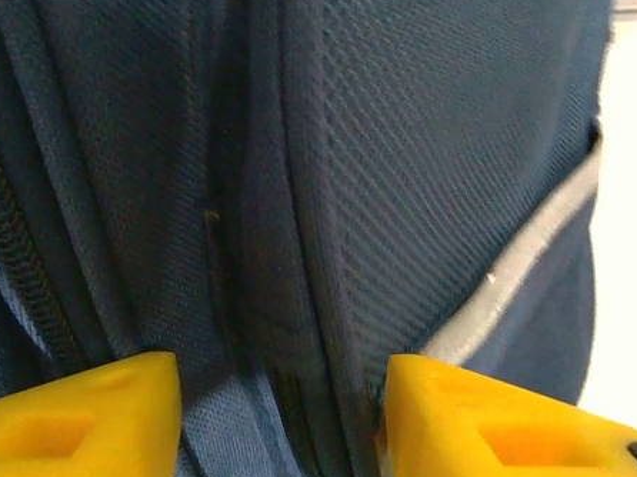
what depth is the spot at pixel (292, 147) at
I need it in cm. ~8.3 centimetres
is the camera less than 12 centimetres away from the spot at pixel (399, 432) Yes
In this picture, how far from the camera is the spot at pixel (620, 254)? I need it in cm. ~60.7 centimetres
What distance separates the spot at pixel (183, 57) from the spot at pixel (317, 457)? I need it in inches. ~3.0 inches
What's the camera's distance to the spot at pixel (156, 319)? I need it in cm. ~9.3 centimetres
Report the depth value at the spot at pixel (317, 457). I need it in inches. ~4.2 inches
